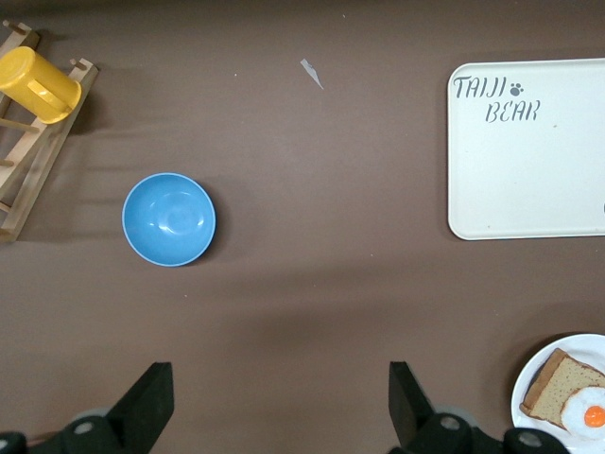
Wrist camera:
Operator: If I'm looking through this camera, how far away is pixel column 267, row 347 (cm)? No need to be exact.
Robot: 59
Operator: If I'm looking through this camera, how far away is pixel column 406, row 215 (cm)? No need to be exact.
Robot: 57
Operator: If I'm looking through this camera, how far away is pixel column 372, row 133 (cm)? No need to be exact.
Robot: 56
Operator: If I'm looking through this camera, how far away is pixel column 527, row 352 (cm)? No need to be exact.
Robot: 58
